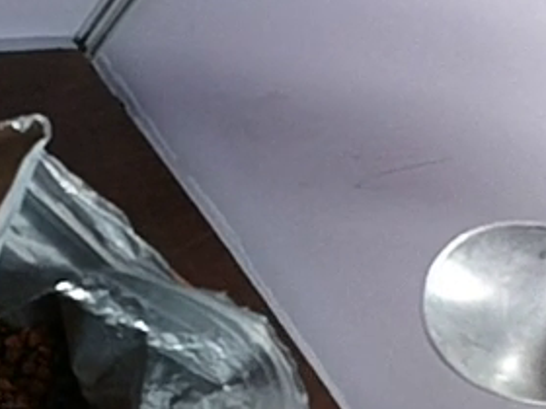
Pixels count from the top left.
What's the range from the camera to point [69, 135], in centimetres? Roughly 68.3 cm.
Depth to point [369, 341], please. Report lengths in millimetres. Roughly 763 mm.
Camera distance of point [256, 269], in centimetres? Roughly 81.4 cm.
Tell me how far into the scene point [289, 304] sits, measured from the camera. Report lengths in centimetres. Roughly 80.2 cm.
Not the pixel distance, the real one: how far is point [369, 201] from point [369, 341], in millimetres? Roughly 167 mm.
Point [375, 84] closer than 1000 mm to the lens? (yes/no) Yes.
